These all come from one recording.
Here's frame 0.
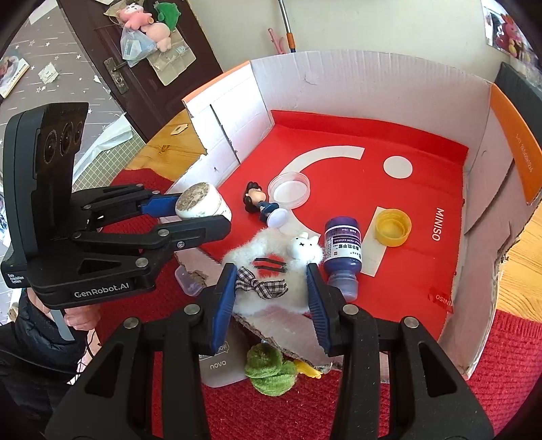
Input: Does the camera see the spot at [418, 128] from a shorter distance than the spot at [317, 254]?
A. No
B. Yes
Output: A
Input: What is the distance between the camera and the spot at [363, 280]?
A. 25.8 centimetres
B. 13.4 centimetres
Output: B
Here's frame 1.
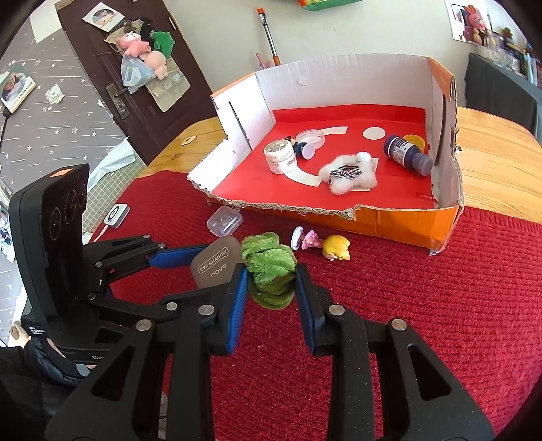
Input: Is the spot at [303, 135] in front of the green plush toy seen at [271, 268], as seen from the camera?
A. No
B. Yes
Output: A
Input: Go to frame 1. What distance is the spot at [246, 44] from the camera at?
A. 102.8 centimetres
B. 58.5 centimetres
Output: A
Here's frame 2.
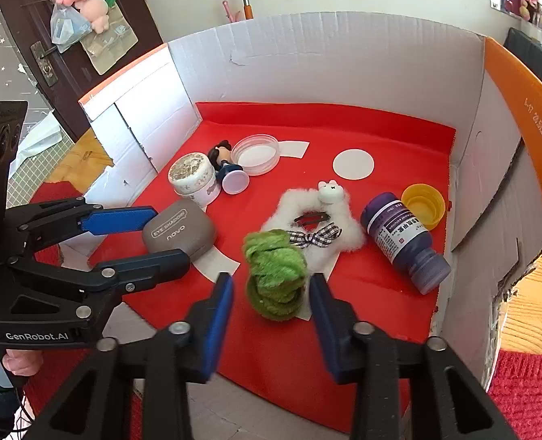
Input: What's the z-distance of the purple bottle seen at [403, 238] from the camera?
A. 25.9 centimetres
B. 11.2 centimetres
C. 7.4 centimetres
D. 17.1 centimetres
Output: B
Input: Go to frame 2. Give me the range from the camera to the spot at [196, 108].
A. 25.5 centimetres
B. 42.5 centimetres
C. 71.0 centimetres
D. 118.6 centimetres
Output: A
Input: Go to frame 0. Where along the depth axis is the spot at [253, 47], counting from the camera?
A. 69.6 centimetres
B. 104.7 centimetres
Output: B
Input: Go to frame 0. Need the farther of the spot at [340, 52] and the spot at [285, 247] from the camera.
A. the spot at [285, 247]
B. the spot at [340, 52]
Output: B
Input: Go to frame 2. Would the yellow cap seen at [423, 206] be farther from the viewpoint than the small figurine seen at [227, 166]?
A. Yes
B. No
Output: B
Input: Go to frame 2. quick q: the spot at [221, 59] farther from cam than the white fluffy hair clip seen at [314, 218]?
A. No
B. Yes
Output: B
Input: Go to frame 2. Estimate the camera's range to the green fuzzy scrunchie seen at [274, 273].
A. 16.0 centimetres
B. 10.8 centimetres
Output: B
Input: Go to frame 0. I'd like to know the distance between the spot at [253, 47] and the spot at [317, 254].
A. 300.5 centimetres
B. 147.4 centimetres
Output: B
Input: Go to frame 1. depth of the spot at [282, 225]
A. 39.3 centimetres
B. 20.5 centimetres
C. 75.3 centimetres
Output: B
